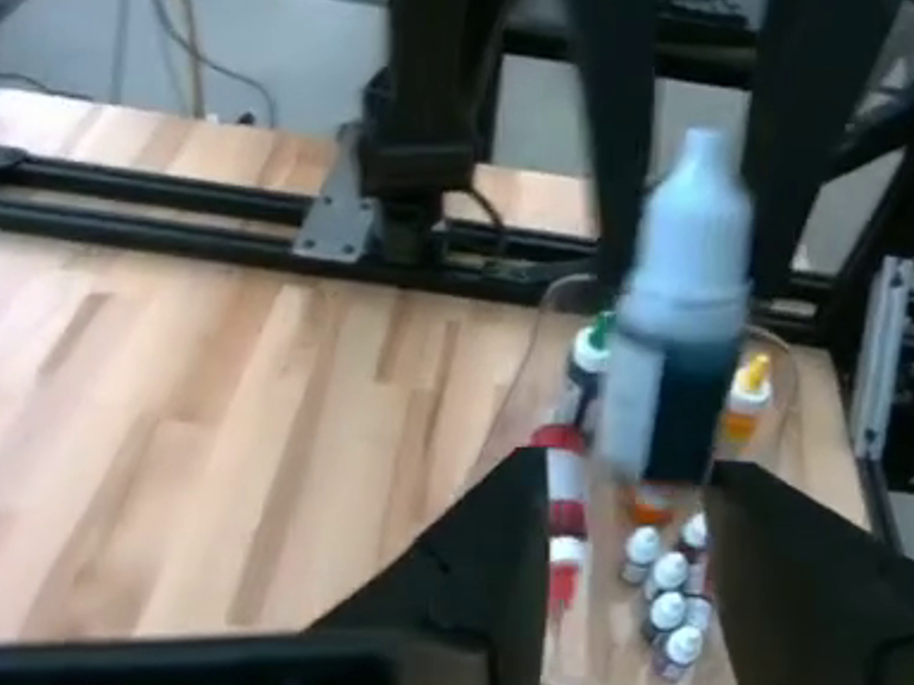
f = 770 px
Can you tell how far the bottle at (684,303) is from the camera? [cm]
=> About 9 centimeters from the camera.
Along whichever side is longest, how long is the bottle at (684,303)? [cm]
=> Around 5 centimeters long.
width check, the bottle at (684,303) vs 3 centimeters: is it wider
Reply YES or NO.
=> NO
